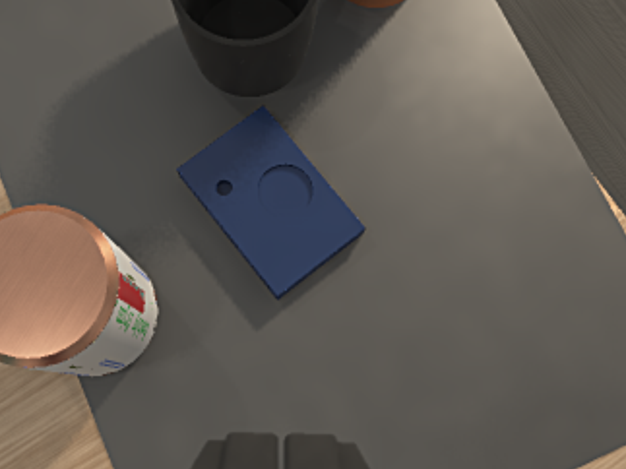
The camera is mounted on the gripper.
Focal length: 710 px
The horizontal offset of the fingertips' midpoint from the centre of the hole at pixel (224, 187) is 14 cm.
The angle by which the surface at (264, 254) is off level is 0 degrees.
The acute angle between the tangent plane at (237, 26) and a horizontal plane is 0 degrees.
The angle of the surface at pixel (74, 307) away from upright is 90 degrees.
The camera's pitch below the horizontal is 76 degrees.
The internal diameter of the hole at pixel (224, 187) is 1 cm.
